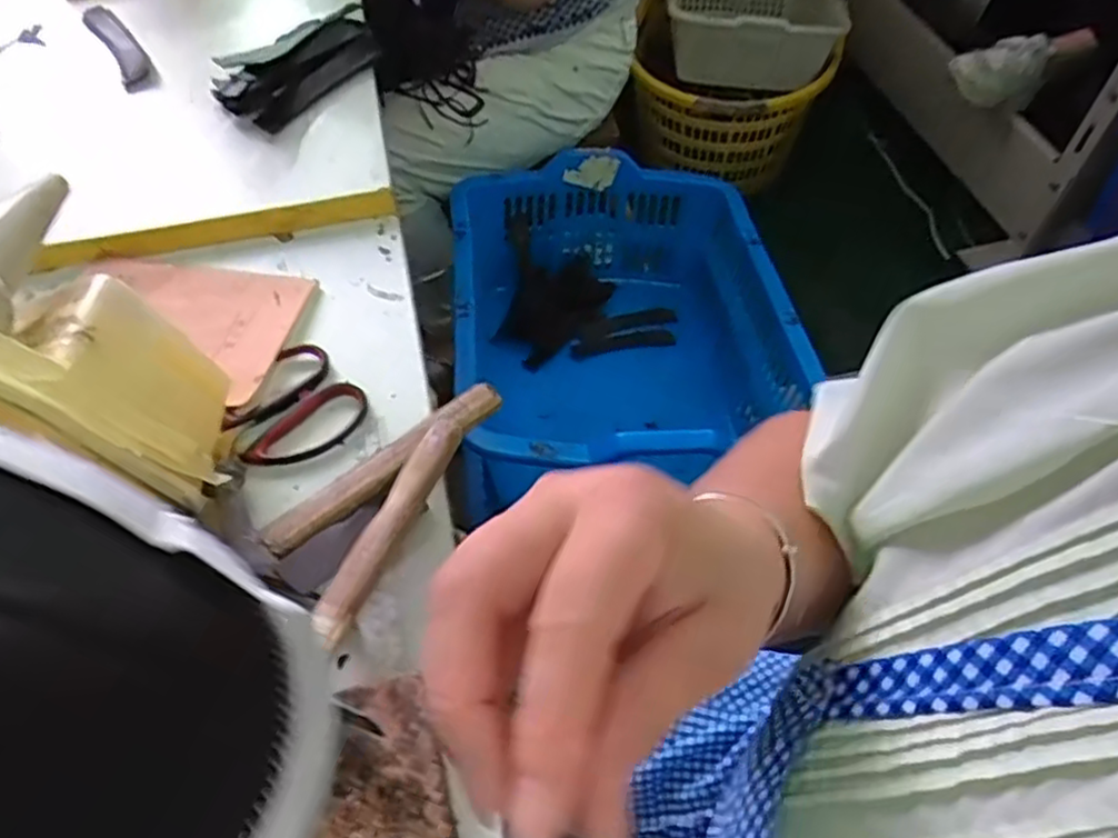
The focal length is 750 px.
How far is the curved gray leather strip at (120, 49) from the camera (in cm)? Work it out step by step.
Opposite edges: (94, 6), (145, 87)
Real span ≈ 10.0 cm
Span in pixels = √((145 - 94)² + (87 - 6)²) = 96 px
Distance from the camera = focal length × real span / span in pixels = 750 × 10.0 / 96 = 78.1 cm
